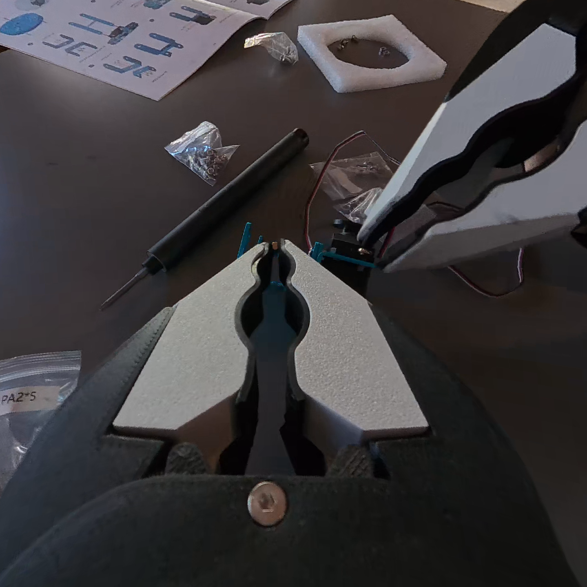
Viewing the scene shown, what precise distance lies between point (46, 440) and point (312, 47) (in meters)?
0.395

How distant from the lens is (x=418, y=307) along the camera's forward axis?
19.7 cm

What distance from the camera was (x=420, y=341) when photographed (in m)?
0.187

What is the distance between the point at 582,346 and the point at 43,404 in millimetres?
277

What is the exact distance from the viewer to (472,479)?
0.197ft

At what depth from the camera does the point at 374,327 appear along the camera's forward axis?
90 mm

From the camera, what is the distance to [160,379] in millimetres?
75

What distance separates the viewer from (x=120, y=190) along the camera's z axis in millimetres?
226

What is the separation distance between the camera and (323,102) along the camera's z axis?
296 mm

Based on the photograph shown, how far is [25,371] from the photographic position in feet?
0.476

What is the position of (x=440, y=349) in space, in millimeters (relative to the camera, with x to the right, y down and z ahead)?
(80, 29, 185)

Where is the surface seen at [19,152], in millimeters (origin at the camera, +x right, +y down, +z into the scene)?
(-212, -110, 238)

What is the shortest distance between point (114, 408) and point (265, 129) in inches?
10.33

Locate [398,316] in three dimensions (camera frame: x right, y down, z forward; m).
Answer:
(0.060, 0.012, 0.194)

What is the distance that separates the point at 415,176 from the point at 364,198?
0.103 metres

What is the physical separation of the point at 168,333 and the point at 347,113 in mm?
282

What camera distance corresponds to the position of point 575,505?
0.154 metres

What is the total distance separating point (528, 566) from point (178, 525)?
5.1 cm
